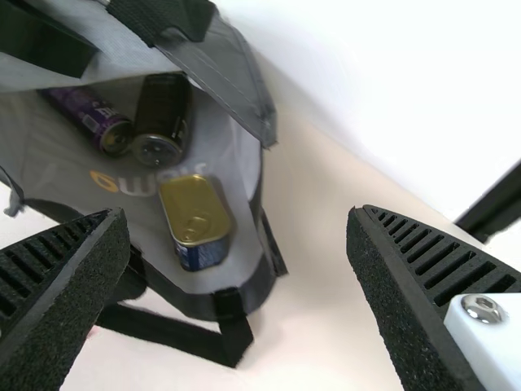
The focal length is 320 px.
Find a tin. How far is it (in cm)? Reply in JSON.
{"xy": [199, 223], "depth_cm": 31.4}
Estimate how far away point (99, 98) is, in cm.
40.8
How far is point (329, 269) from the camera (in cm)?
35.7
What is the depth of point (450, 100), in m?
0.316
